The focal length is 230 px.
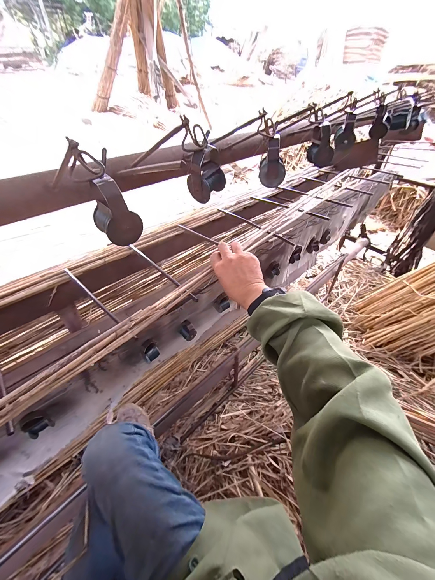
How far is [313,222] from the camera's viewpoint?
1017 millimetres

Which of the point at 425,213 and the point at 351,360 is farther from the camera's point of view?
the point at 425,213

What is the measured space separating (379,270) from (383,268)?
31 mm

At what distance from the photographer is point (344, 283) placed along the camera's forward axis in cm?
177.8

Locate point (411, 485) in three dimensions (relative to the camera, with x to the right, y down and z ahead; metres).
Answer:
(0.140, 0.141, 0.163)

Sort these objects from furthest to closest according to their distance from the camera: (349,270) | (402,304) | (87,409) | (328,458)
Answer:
(349,270), (402,304), (87,409), (328,458)

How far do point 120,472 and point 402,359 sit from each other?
1515 millimetres

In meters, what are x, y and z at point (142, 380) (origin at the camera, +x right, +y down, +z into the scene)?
(-0.353, 0.427, 1.070)

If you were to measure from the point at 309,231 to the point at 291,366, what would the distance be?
3.009 ft

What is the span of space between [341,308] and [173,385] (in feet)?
4.034

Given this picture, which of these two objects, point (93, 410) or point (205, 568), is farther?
point (93, 410)

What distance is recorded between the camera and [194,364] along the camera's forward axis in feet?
3.962

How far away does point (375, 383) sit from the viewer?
219 millimetres

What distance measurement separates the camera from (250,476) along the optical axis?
35.20 inches

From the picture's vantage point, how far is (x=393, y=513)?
6.07 inches

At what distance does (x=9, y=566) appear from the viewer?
0.617 meters

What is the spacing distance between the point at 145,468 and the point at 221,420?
2.474 feet

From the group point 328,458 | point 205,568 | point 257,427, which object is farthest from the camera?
point 257,427

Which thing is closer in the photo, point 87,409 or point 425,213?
point 87,409

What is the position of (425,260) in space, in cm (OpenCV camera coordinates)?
(177.7, -25.1, 193.9)

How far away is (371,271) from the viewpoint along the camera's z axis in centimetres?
182.9

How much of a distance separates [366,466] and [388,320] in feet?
4.743

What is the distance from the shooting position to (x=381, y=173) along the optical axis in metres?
1.428
